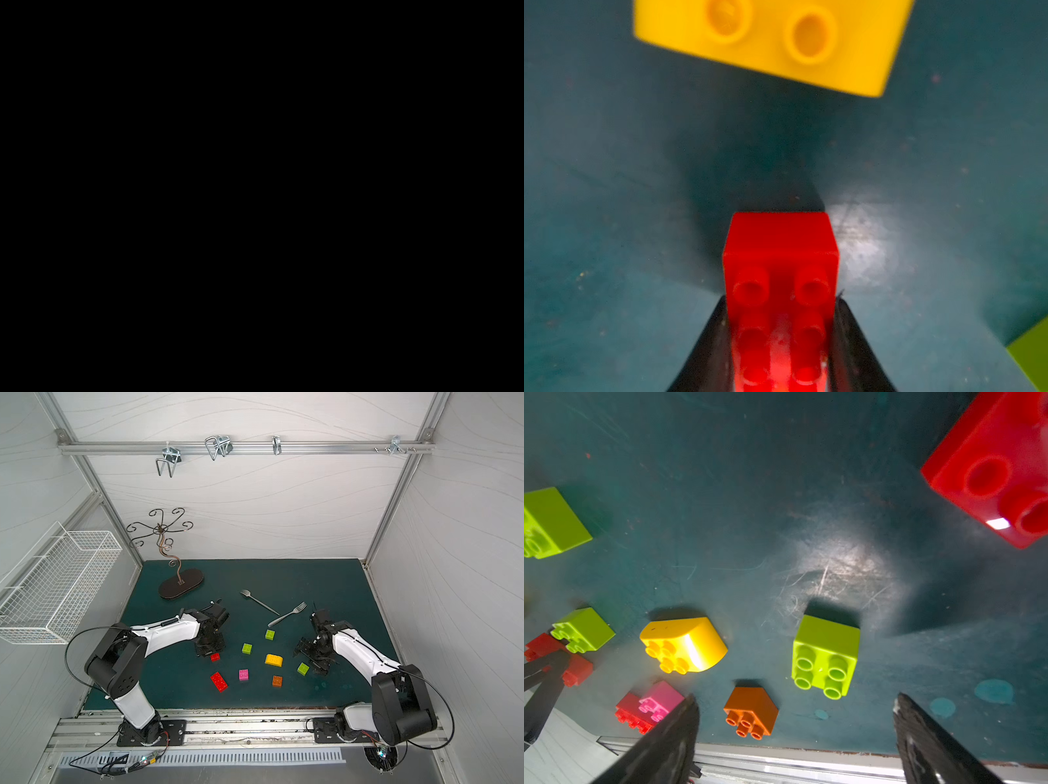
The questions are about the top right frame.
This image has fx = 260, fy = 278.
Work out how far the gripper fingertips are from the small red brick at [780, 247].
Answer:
0.036m
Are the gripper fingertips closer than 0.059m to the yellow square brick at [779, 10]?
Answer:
No
